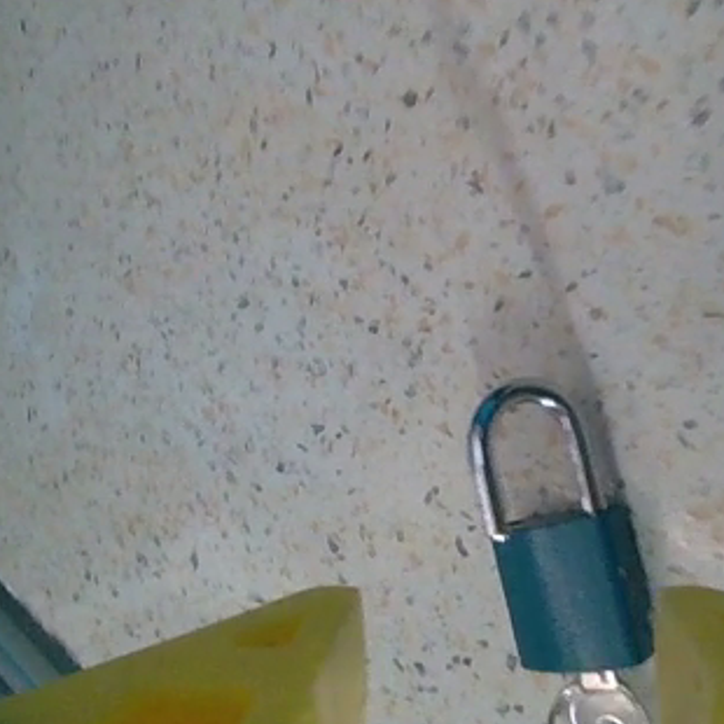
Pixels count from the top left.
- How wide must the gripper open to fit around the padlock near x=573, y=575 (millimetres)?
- 23 mm
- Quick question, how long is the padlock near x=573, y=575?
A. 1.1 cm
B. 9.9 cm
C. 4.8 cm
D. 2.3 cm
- C.
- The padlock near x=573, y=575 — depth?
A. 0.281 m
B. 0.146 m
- B.
